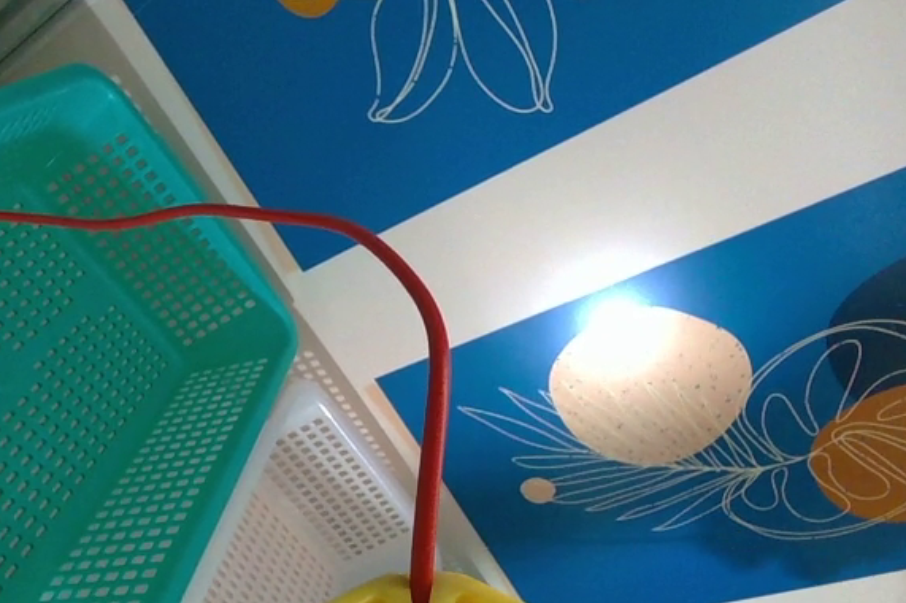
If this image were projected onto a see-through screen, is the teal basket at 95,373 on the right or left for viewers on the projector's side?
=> left
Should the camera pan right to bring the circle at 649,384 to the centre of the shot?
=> yes
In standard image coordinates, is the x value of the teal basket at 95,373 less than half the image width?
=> yes
